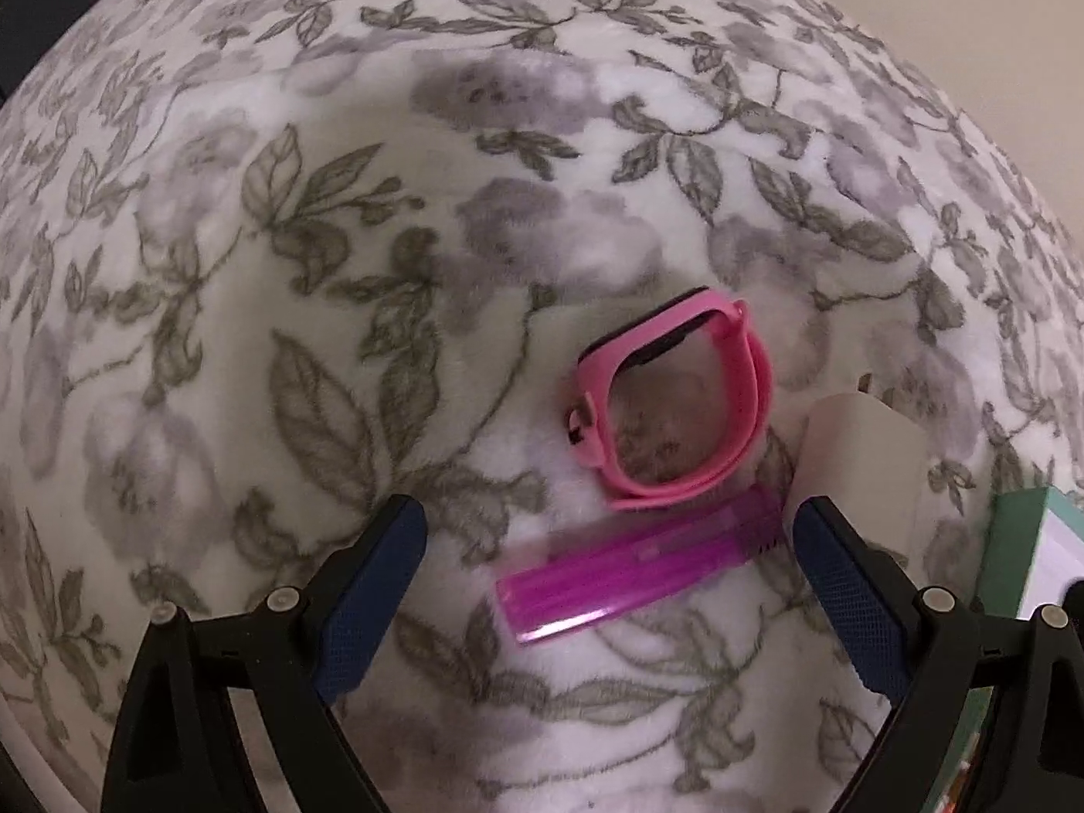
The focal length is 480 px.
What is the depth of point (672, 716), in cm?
11.2
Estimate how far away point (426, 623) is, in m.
0.107
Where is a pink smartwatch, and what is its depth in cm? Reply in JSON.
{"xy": [632, 345], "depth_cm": 12.2}
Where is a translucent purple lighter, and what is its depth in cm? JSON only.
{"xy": [580, 590], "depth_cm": 11.0}
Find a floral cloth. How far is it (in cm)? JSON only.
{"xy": [323, 202], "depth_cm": 13.2}
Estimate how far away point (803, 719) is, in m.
0.118
